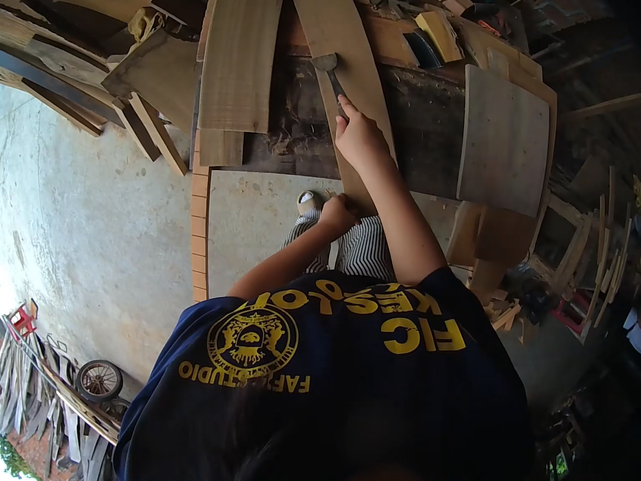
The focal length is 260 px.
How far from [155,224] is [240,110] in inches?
50.70

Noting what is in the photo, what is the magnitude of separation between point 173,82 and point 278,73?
45.8 centimetres

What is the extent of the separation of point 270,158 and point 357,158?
0.240 m

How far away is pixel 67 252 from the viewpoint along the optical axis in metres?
1.431

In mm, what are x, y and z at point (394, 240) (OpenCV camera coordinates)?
(106, 0, 357)

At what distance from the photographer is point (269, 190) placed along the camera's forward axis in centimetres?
131.2

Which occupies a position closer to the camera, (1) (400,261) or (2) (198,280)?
(1) (400,261)

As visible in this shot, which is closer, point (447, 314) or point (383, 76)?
point (447, 314)

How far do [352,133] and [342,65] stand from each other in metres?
0.206

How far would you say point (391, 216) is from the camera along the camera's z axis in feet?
1.138

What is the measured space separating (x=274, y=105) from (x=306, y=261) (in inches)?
13.36

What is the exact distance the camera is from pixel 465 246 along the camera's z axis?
0.567m

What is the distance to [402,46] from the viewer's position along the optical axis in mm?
424

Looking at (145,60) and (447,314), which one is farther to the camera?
(145,60)

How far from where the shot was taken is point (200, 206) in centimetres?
54.7

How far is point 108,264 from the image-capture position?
145.8cm

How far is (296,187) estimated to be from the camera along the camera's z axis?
128.8 cm

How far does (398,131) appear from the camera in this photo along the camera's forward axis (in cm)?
50.6

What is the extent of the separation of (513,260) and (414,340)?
0.525 m

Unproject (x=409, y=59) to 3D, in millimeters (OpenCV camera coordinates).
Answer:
(207, -398, 436)

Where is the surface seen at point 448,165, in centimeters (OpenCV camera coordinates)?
(30.5, -17.6, 53.3)

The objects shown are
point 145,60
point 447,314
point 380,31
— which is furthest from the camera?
point 145,60

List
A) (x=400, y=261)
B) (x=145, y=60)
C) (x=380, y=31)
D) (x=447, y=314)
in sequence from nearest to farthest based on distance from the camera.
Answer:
(x=447, y=314) < (x=400, y=261) < (x=380, y=31) < (x=145, y=60)
